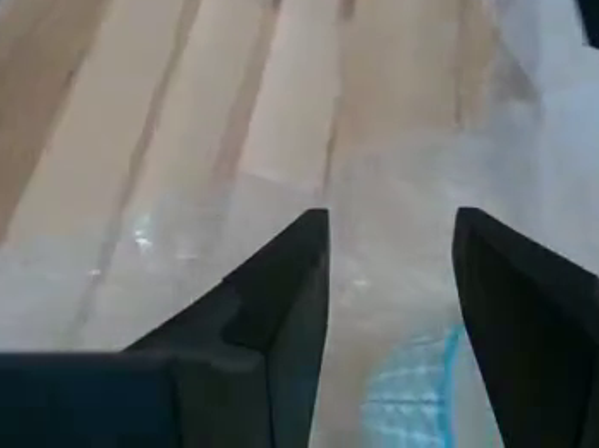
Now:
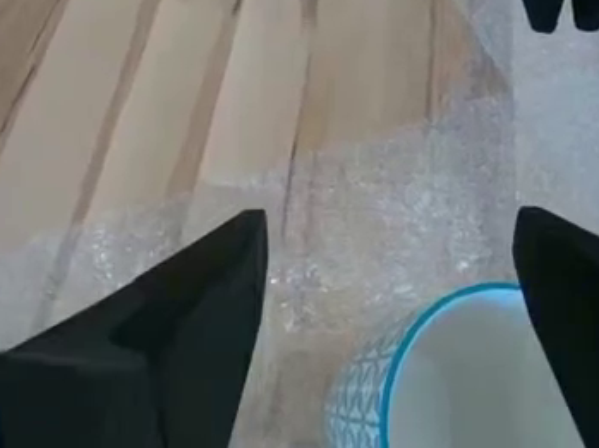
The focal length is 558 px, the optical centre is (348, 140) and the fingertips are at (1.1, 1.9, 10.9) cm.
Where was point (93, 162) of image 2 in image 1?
[137, 153]
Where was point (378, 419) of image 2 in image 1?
[437, 398]
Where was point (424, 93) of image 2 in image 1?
[454, 96]
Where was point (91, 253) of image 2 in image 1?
[136, 238]
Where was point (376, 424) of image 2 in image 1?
[435, 402]
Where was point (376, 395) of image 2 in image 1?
[434, 375]
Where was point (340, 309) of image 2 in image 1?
[376, 302]
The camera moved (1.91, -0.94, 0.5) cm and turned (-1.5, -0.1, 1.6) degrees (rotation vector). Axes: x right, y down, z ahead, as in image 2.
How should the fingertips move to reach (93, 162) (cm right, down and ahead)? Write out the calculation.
In image 1: (137, 153)
Lens distortion: small
Corrected for the turn = (137, 153) rotated by (1.5, 0.1, -1.6) degrees = (138, 144)
Disparity in x = 138 - 93 = 45 px
Pixels from centre = 138 - 348 = -210 px
Depth = (focal length · move right - pixels from centre · move ahead) / disparity = (558 · 1.91 - (-210) · 0.5) / 45 = (1065.78 - (-105)) / 45 = 1170.78 / 45 = 26.0 cm
Right of the camera = (x - centre x) · depth / focal length = (93 - 348) · 26.0 / 558 = -11.9 cm
Down from the camera = (y - centre y) · depth / focal length = (162 - 140) · 26.0 / 558 = 1.0 cm
Offset = (right, down, depth) - fingertips = (-11.9, 1.0, 26.0) - (1.1, 1.9, 10.9) = (-13.0, -0.9, 15.1) cm
Between the fingers? no
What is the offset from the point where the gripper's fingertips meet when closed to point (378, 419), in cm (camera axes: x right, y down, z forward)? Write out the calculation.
In image 1: (437, 398)
Lens distortion: small
Corrected for the turn = (437, 398) rotated by (1.5, 0.1, -1.6) degrees = (444, 378)
Disparity in x = 444 - 378 = 66 px
Pixels from centre = 444 - 348 = 96 px
Depth = (focal length · move right - pixels from centre · move ahead) / disparity = (558 · 1.91 - 96 · 0.5) / 66 = (1065.78 - 48) / 66 = 1017.78 / 66 = 15.4 cm
Right of the camera = (x - centre x) · depth / focal length = (378 - 348) · 15.4 / 558 = 0.8 cm
Down from the camera = (y - centre y) · depth / focal length = (419 - 140) · 15.4 / 558 = 7.7 cm
Offset = (right, down, depth) - fingertips = (0.8, 7.7, 15.4) - (1.1, 1.9, 10.9) = (-0.3, 5.8, 4.5) cm
Between the fingers? no
